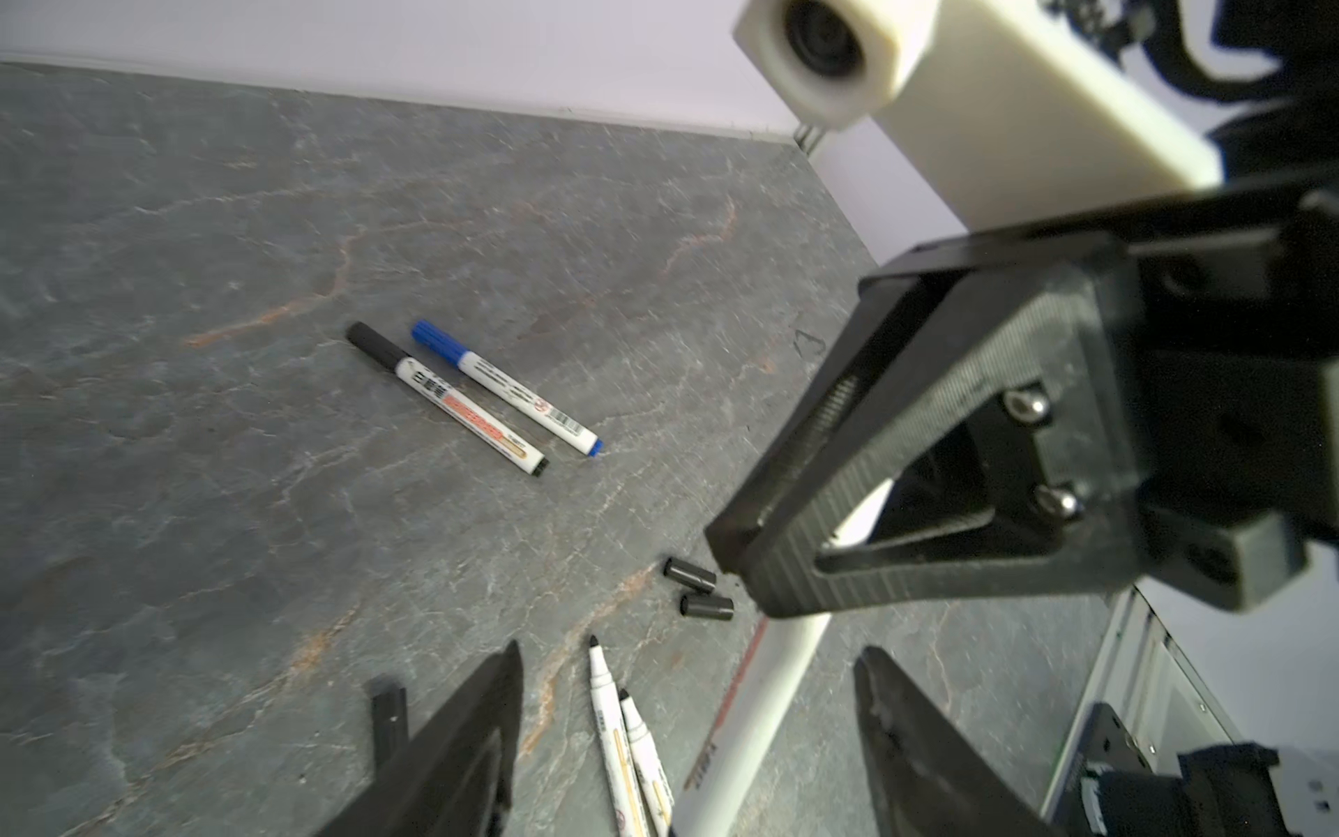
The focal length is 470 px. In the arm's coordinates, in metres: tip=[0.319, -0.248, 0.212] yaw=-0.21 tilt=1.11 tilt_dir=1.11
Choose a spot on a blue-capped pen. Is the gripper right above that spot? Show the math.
Blue-capped pen: pixel (508, 388)
Spot straight below the gripper: (504, 723)
Error right in the image ≈ -0.034 m
Error up in the image ≈ 0.173 m
Image right, in the arm's axes = (cos(yaw), sin(yaw)) = (cos(-0.21), sin(-0.21)) = (0.978, -0.208)
Image up, in the arm's axes = (-sin(yaw), cos(yaw)) = (0.208, 0.978)
Move = error right × image right + error up × image up = -0.034 × (0.978, -0.208) + 0.173 × (0.208, 0.978) = (0.003, 0.176) m
Goal = tip + move = (0.319, -0.248) + (0.003, 0.176) = (0.322, -0.072) m
Length of the move = √(0.003² + 0.176²) = 0.176 m
Lined up (within 0.02 m)? 0.176 ≥ 0.02, so no
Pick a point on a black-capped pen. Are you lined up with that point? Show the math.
Black-capped pen: pixel (445, 398)
Spot straight below the gripper: (504, 723)
Error right in the image ≈ -0.067 m
Error up in the image ≈ 0.156 m
Image right, in the arm's axes = (cos(yaw), sin(yaw)) = (cos(-0.21), sin(-0.21)) = (0.978, -0.208)
Image up, in the arm's axes = (-sin(yaw), cos(yaw)) = (0.208, 0.978)
Move = error right × image right + error up × image up = -0.067 × (0.978, -0.208) + 0.156 × (0.208, 0.978) = (-0.033, 0.167) m
Goal = tip + move = (0.319, -0.248) + (-0.033, 0.167) = (0.286, -0.081) m
Length of the move = √((-0.033)² + 0.167²) = 0.170 m
Lined up (within 0.02 m)? 0.170 ≥ 0.02, so no
